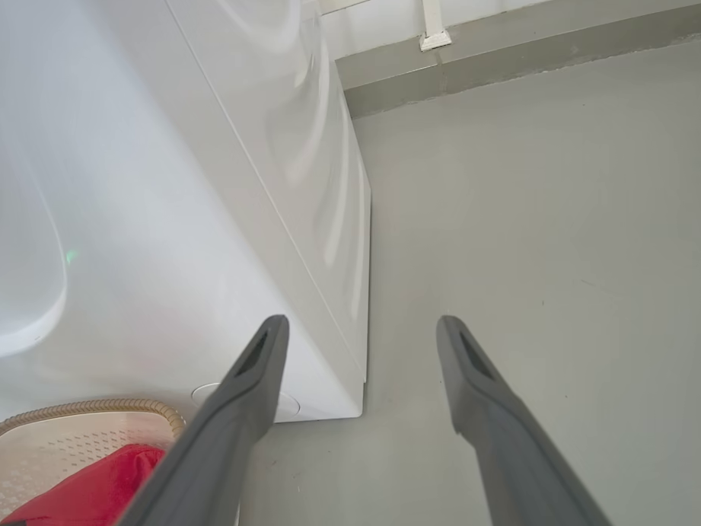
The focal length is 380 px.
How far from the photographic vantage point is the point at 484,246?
0.548 m

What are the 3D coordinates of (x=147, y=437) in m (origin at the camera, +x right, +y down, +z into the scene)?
(-0.219, 0.187, 0.382)

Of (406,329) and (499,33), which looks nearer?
(406,329)

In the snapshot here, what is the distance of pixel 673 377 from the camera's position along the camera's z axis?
0.347 m

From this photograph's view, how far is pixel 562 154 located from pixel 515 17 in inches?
20.49

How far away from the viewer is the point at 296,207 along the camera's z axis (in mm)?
294

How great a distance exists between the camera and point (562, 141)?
0.667m

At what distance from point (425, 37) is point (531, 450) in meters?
1.100

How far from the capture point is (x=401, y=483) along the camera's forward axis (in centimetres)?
35.3

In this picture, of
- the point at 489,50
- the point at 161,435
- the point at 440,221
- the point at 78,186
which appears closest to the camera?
the point at 78,186

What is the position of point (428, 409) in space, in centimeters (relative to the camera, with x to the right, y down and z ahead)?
(8.6, 16.2, 39.9)

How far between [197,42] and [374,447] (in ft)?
1.240

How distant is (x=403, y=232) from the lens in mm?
625

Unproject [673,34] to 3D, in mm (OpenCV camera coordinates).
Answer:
(670, -475, 780)

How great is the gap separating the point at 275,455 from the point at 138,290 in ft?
0.887

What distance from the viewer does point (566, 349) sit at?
40.2 cm

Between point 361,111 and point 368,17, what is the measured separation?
270 millimetres

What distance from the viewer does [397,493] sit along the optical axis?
348mm

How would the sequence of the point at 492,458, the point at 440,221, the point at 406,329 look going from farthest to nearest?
1. the point at 440,221
2. the point at 406,329
3. the point at 492,458

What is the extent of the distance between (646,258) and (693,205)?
0.388ft

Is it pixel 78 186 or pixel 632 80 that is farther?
pixel 632 80

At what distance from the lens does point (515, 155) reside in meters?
0.681

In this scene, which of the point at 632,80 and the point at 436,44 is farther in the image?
the point at 436,44
